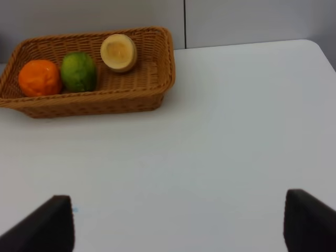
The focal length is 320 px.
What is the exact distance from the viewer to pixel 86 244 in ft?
1.286

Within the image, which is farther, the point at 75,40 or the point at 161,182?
the point at 75,40

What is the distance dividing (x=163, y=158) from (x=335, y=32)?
0.457m

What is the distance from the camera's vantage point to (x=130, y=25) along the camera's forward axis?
622 millimetres

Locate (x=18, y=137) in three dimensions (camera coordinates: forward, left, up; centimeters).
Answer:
(52.9, 24.7, -1.5)

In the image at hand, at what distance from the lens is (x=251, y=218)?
1.308 feet

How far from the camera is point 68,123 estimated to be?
0.543 meters

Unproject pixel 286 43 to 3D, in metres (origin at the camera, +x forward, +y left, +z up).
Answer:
(0.663, -0.248, 0.177)

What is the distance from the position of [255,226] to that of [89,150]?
269 mm

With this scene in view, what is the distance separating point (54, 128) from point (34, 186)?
0.116 m

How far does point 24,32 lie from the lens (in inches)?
24.62

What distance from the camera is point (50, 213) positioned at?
3.97 inches

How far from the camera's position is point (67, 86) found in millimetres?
549

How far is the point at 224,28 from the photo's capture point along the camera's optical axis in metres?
0.636

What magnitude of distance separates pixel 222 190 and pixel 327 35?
43.6cm

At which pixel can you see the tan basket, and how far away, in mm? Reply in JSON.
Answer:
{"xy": [158, 68], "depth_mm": 607}

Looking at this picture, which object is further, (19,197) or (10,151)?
(10,151)

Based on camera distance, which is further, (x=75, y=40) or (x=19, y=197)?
(x=75, y=40)
